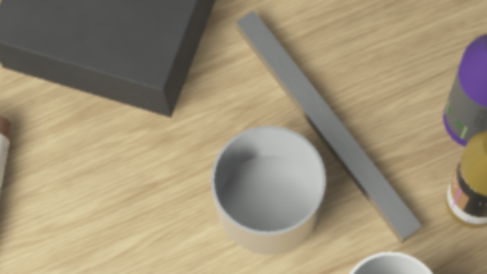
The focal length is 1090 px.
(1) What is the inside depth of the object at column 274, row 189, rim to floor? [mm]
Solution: 62 millimeters
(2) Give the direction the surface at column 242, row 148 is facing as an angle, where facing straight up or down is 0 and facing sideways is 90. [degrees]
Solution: 89 degrees
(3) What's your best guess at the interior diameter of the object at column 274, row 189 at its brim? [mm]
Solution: 85 millimeters
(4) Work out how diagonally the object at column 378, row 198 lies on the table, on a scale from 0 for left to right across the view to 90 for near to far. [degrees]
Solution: 55 degrees
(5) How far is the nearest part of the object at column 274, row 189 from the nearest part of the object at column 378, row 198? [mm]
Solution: 24 millimeters
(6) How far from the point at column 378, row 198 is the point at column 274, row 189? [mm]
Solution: 87 millimeters
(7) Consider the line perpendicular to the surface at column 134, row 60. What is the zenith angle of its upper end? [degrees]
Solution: 0 degrees
